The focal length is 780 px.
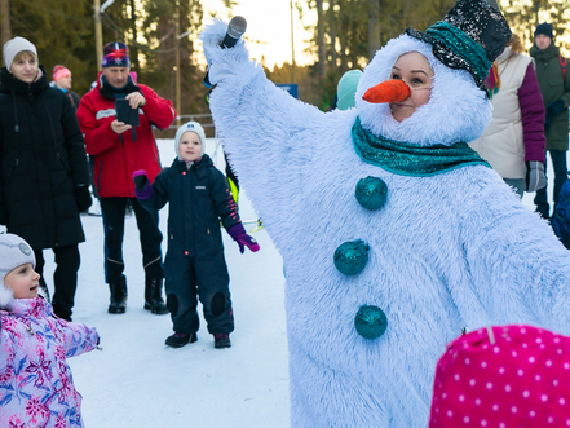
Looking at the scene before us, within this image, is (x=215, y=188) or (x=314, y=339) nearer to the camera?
(x=314, y=339)

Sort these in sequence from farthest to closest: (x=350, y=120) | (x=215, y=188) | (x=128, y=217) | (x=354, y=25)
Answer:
(x=354, y=25) → (x=128, y=217) → (x=215, y=188) → (x=350, y=120)

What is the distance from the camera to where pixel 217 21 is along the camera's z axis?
9.42 ft

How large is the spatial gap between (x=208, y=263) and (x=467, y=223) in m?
3.13

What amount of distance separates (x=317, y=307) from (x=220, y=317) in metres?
2.92

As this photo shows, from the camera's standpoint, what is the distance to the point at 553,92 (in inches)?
293

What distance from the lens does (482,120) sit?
256 centimetres

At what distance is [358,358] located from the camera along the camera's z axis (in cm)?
238

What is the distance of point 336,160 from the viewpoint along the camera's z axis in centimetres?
260

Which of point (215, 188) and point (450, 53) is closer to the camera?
point (450, 53)

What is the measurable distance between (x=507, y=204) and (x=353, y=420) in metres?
0.81

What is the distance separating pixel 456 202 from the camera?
2400mm

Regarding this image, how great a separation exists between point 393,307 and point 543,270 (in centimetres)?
46

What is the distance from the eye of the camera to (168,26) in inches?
1391

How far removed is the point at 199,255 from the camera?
531 centimetres

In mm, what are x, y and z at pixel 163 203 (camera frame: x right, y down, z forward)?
(-845, -72, 5517)

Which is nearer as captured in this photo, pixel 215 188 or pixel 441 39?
pixel 441 39

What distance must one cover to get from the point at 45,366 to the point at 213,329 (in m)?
2.78

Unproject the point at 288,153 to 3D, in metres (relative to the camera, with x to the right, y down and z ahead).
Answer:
(0.01, -0.21, 2.77)

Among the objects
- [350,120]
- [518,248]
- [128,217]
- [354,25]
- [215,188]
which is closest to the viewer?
[518,248]

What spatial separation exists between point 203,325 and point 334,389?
12.1 ft

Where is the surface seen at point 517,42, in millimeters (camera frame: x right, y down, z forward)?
(1614, -1193, 5382)

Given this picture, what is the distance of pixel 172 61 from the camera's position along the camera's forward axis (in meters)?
35.5
